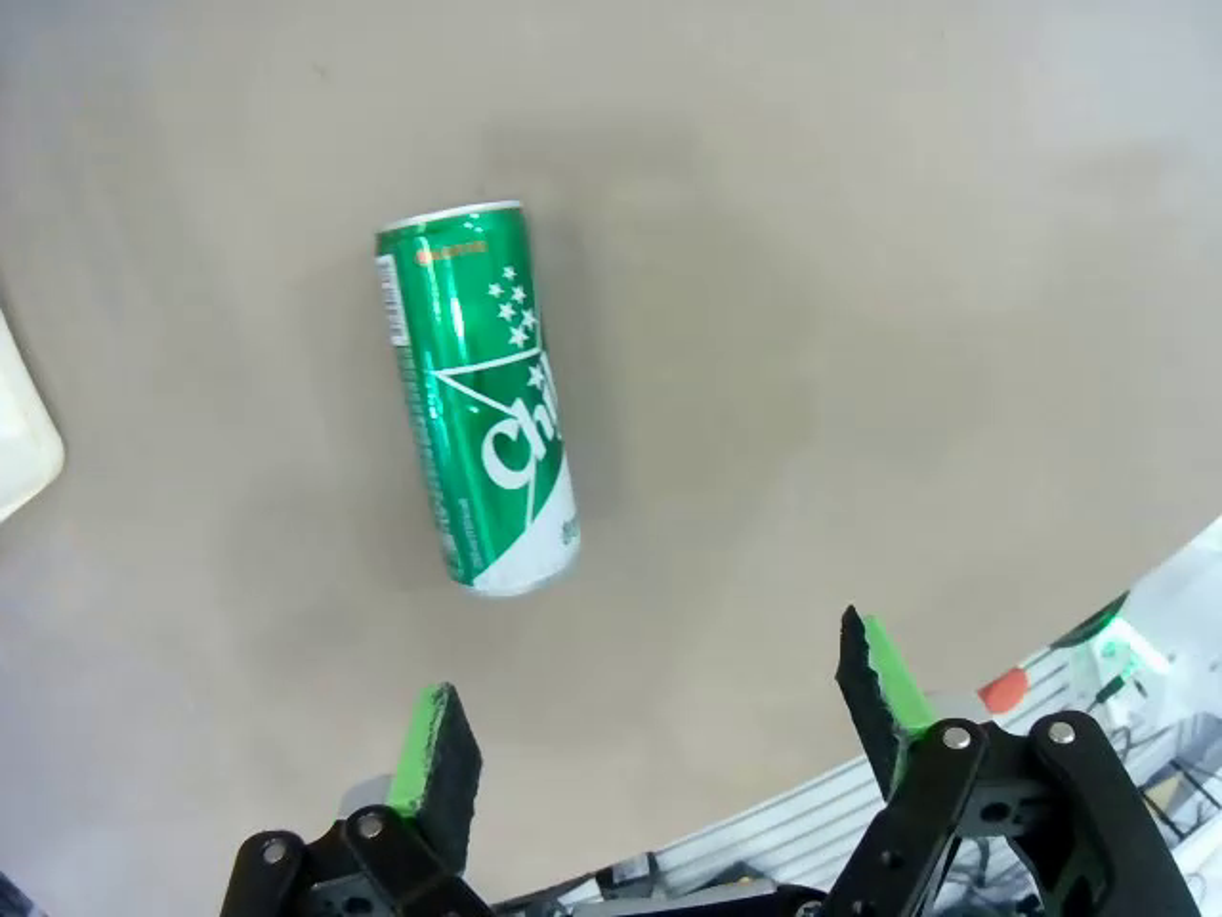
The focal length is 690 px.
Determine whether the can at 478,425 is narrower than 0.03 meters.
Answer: No.
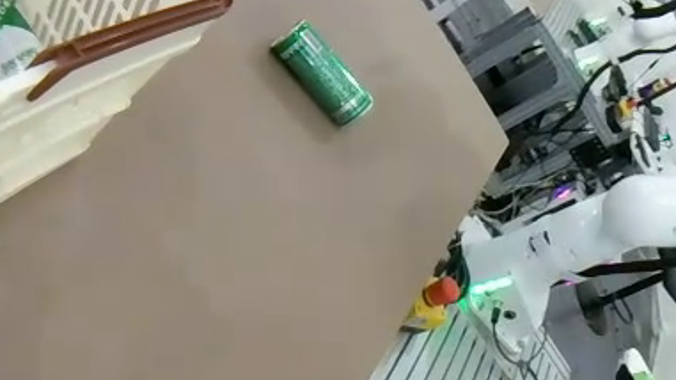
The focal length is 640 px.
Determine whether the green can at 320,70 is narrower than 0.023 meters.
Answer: No.
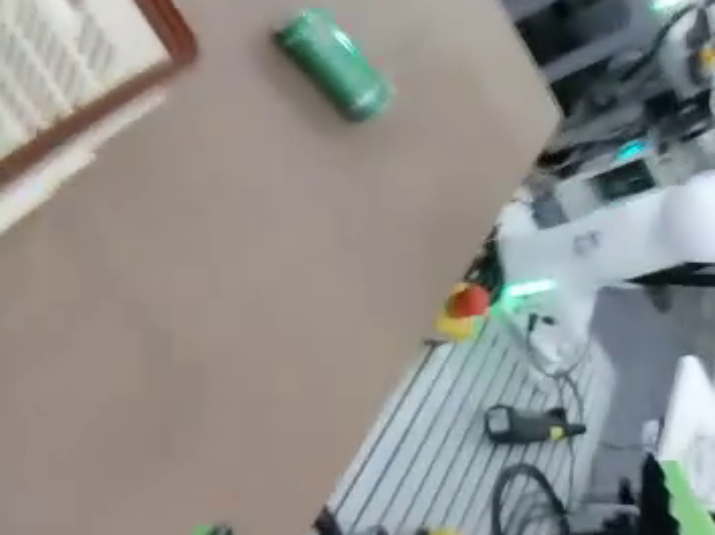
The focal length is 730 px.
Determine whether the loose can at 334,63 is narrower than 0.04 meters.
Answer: No.
